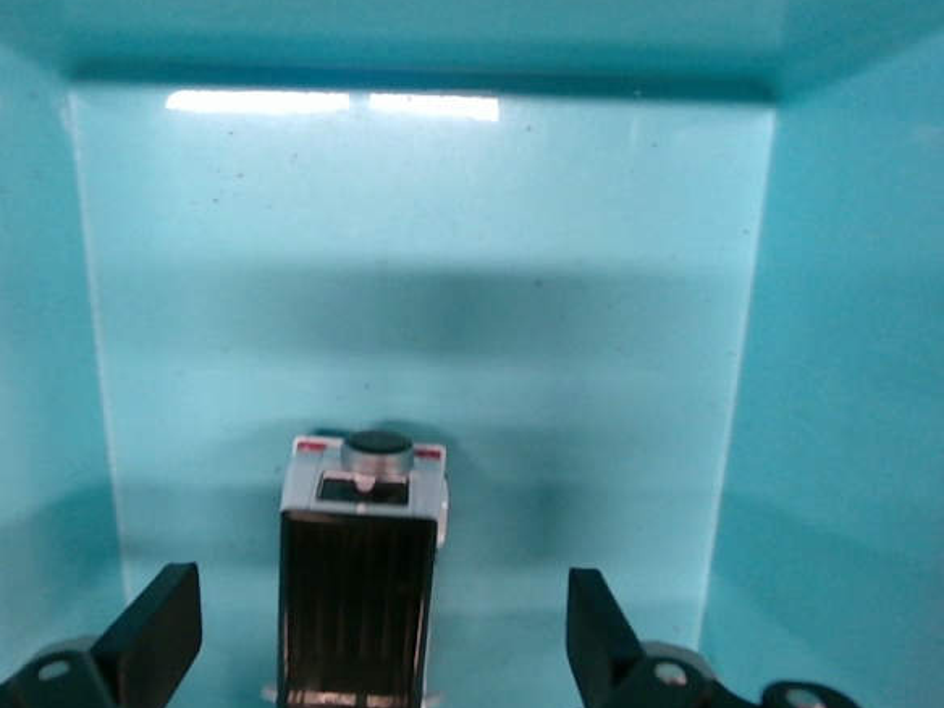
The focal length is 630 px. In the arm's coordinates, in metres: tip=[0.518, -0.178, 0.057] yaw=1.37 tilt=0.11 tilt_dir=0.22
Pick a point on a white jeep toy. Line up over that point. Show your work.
White jeep toy: at (359, 587)
Going straight down, the gripper lands at: (389, 569)
Offset right in the image ≈ -0.008 m
Offset up in the image ≈ -0.006 m
Image right, in the arm's axes = (cos(yaw), sin(yaw)) = (cos(1.37), sin(1.37)) = (0.199, 0.980)
Image up, in the arm's axes = (-sin(yaw), cos(yaw)) = (-0.980, 0.199)
Move = offset right × image right + offset up × image up = -0.008 × (0.199, 0.980) + (-0.006) × (-0.980, 0.199) = (0.004, -0.009) m
New position = tip + move = (0.518, -0.178) + (0.004, -0.009) = (0.522, -0.187) m
Length of the move = √(0.004² + (-0.009)²) = 0.010 m
Lined up before the move (within 0.02 m)? 0.010 < 0.02, so yes
